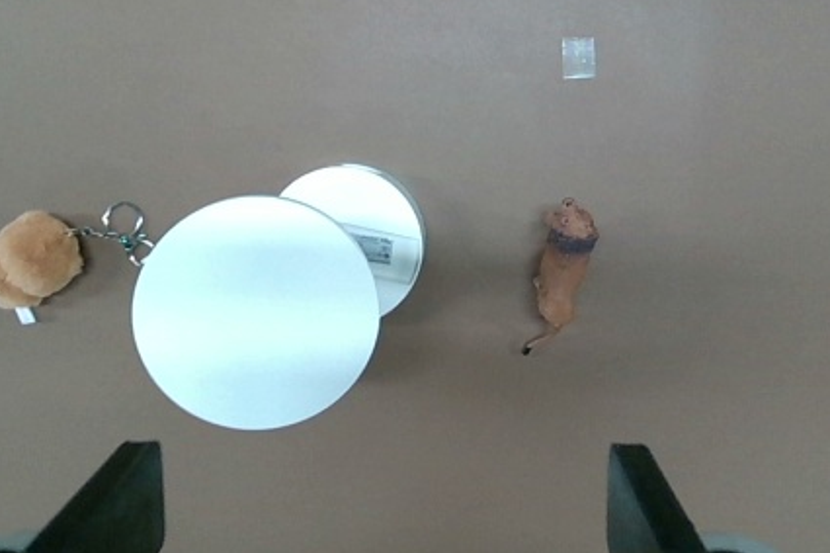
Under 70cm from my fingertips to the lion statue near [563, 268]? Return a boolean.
True
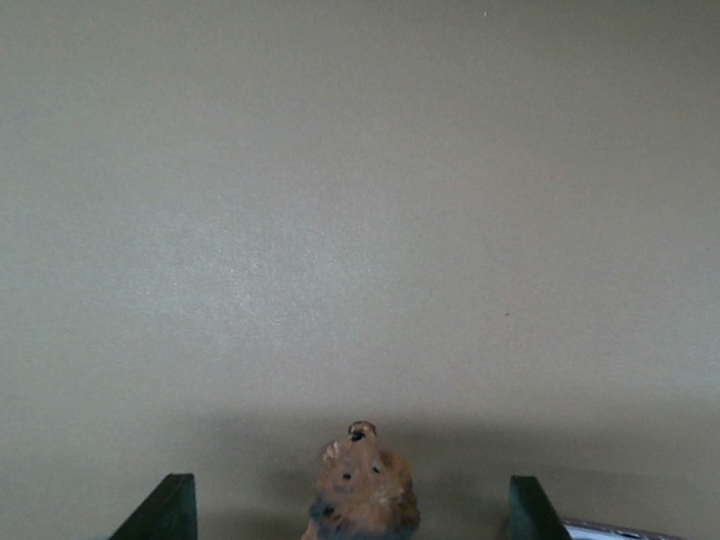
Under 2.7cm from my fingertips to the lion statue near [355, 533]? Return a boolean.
True
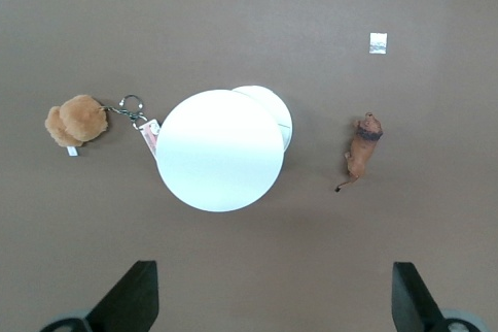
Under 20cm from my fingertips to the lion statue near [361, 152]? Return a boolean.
False
